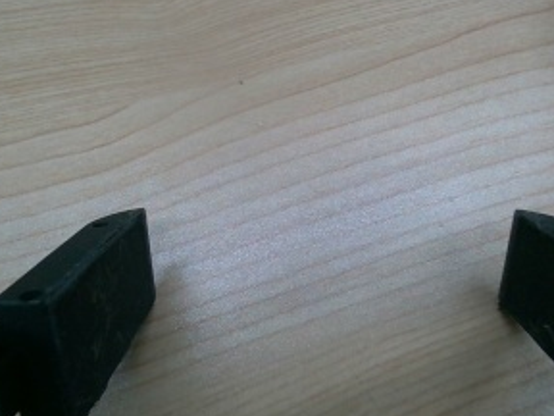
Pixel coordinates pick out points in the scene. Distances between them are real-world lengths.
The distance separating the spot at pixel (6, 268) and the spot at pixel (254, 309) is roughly 6.3 cm.
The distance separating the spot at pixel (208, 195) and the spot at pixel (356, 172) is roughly 4.2 cm.
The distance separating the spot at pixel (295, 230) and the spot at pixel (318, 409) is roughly 4.3 cm.
